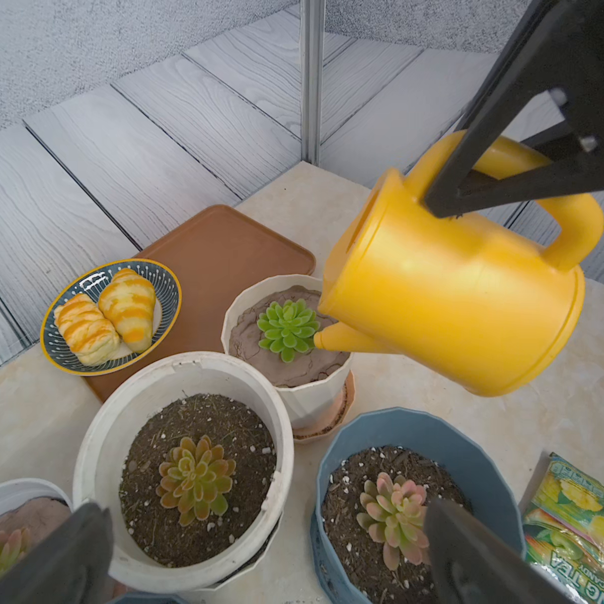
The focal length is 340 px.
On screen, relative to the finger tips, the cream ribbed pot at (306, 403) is higher.
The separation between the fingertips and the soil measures 9 inches.
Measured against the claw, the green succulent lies right.
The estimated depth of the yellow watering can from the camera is 7 inches.
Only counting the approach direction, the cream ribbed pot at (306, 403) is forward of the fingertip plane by 7 inches.
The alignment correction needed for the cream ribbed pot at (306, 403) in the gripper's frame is 2 inches to the right and 5 inches down.
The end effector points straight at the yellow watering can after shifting 4 inches to the right and 1 inch up.
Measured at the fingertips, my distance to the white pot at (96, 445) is 9 inches.
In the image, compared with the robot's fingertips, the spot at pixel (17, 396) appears higher.
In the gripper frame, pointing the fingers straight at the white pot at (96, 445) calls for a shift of 5 inches to the left and 5 inches down.
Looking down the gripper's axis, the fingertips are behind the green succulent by 9 inches.
